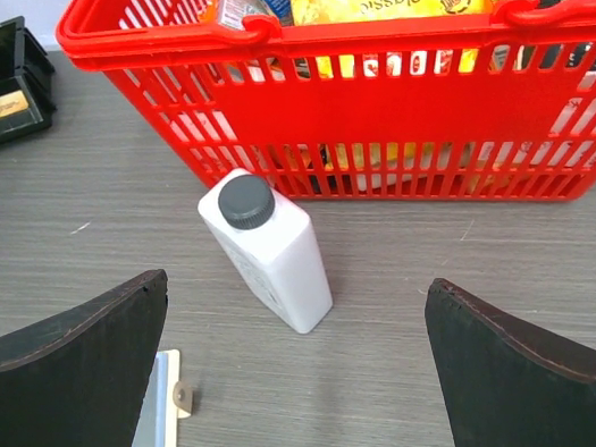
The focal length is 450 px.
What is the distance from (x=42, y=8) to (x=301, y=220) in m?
0.67

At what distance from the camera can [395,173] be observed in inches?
16.13

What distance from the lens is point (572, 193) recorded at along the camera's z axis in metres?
0.41

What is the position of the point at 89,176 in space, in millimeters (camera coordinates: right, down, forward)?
(-262, -59, 558)

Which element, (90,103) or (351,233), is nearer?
(351,233)

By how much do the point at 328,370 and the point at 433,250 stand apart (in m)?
0.15

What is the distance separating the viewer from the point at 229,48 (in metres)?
0.28

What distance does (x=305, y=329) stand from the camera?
0.40 meters

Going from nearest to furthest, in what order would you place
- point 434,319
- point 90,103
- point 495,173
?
1. point 434,319
2. point 495,173
3. point 90,103

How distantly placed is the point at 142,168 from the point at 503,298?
429 millimetres

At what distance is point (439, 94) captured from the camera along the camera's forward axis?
1.009 feet

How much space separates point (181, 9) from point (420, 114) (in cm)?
26.3

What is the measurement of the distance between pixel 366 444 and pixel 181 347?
19.0cm

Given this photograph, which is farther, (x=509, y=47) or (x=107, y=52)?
(x=107, y=52)

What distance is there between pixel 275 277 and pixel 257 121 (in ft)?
0.45

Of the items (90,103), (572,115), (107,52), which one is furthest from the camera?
(90,103)

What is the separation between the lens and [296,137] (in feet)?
1.23

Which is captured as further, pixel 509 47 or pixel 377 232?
pixel 377 232

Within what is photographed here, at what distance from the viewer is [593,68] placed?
0.29 metres

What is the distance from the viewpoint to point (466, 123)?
333 mm

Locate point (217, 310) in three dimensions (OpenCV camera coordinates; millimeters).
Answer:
(-79, 86, 437)

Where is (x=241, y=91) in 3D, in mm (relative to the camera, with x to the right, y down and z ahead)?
(-41, -96, 324)

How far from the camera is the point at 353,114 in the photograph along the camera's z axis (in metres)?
0.34
